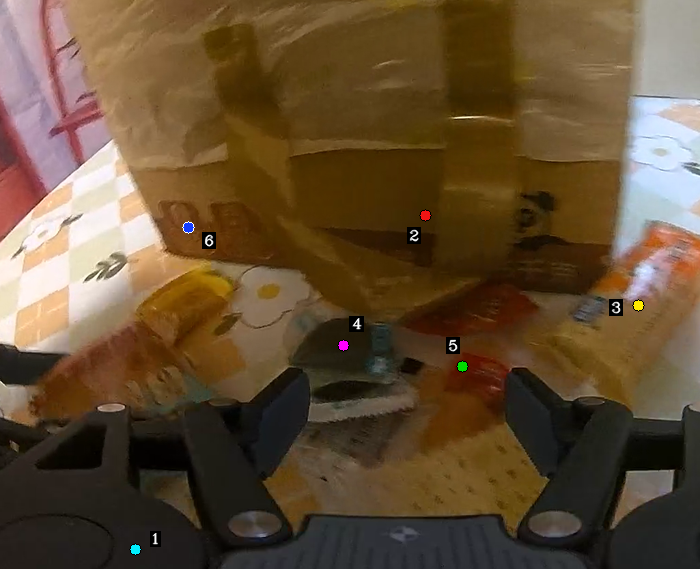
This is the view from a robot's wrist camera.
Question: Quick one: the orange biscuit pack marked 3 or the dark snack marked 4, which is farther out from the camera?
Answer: dark snack

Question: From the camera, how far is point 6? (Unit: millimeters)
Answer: 322

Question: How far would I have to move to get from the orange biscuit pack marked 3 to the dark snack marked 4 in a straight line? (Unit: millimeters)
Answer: 139

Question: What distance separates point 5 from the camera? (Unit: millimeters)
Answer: 233

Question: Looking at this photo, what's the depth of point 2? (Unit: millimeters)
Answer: 245

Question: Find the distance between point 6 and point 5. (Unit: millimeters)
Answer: 195

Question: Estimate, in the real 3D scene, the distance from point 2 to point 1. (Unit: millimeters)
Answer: 213

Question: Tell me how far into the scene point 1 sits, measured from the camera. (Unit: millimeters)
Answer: 52

